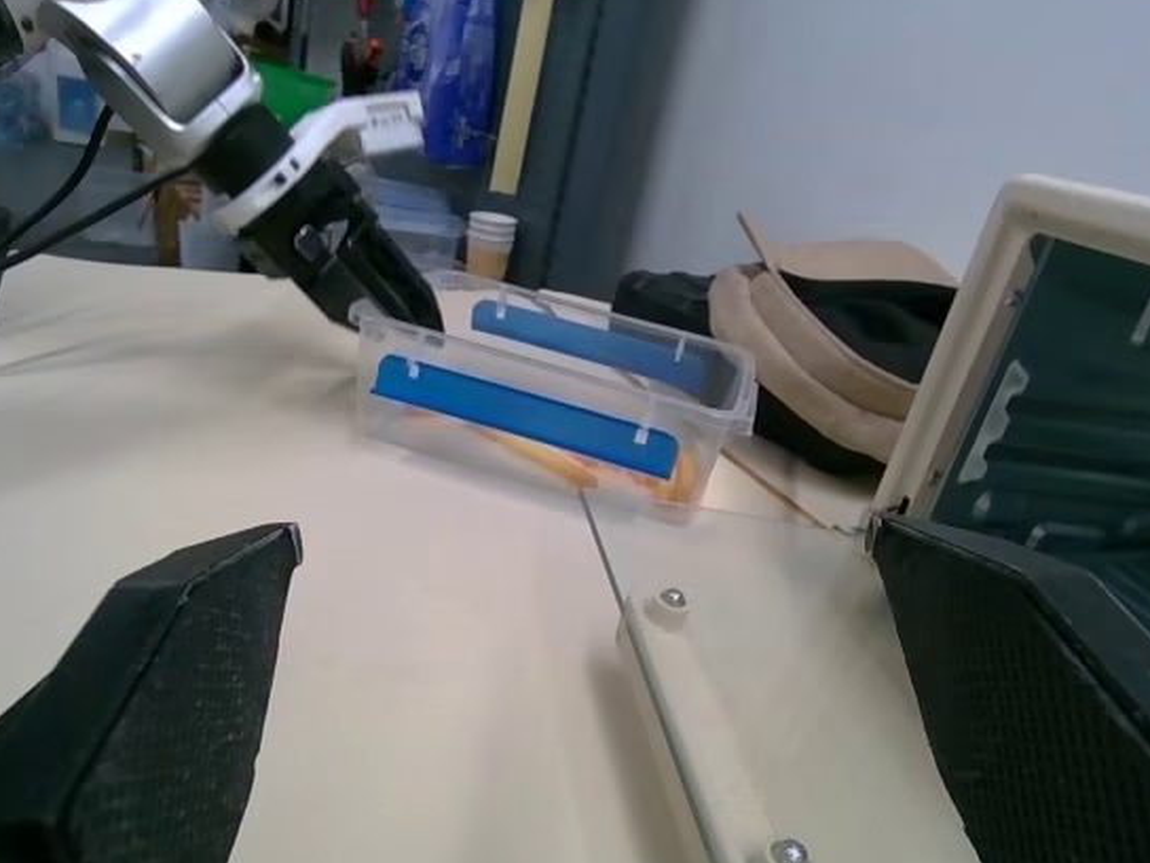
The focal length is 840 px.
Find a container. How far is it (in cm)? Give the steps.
Location: (557, 392)
Endpoints: (361, 342), (732, 435)
Size in the image = sqrt((732 - 361)**2 + (435 - 342)**2) = 382 px
Actual size ~ 17.6 cm
Distance = focal length * actual size / size in the image = 840 * 17.6 / 382 = 38.7 cm
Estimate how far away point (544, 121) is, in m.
1.01
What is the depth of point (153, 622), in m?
0.07
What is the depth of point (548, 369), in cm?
38.2
